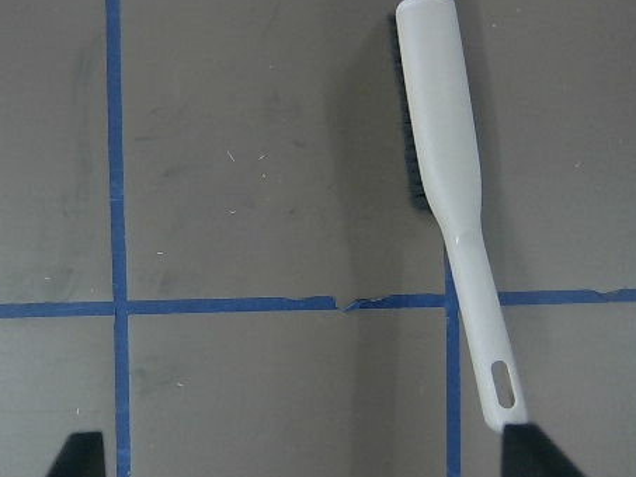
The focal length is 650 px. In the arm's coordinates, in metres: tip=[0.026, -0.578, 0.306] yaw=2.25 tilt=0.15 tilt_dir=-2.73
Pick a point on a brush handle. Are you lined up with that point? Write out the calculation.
Brush handle: pixel (426, 16)
Where the gripper would land: (254, 308)
Offset right in the picture ~ 0.109 m
Offset up in the picture ~ 0.189 m
Picture right, in the arm's axes = (cos(yaw), sin(yaw)) = (cos(2.25), sin(2.25)) = (-0.628, 0.778)
Picture up, in the arm's axes = (-sin(yaw), cos(yaw)) = (-0.778, -0.628)
Move = offset right * picture right + offset up * picture up = 0.109 * (-0.628, 0.778) + 0.189 * (-0.778, -0.628) = (-0.215, -0.034) m
Target = tip + move = (0.026, -0.578) + (-0.215, -0.034) = (-0.189, -0.612) m
Length of the move = sqrt((-0.215)**2 + (-0.034)**2) = 0.218 m
Lined up (within 0.02 m)? 0.218 >= 0.02, so no
